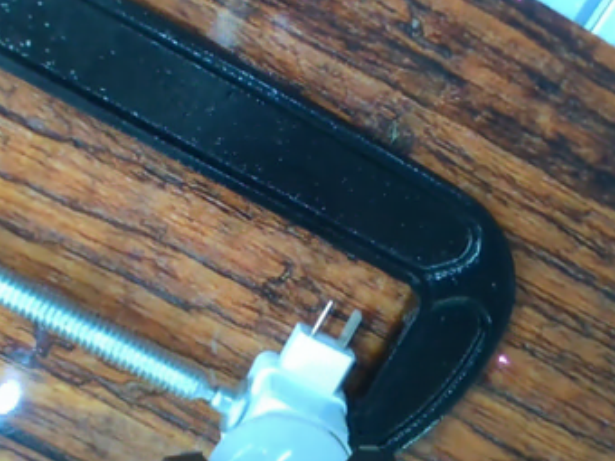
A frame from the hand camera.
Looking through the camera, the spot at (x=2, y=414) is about 36cm away.
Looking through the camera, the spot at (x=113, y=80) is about 31cm away.
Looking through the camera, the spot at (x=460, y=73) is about 33cm away.
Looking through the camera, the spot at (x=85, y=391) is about 36cm away.
